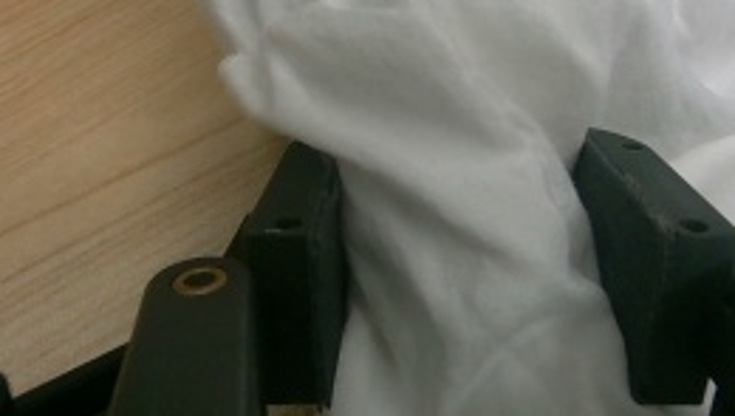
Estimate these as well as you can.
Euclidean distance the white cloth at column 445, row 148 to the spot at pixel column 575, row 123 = 23 mm
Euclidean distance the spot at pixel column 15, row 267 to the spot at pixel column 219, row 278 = 57 mm
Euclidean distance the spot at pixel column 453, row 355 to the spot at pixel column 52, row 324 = 68 mm
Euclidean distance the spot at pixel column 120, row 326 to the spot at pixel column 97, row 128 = 39 mm
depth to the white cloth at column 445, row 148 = 87 mm
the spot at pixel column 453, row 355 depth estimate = 80 mm
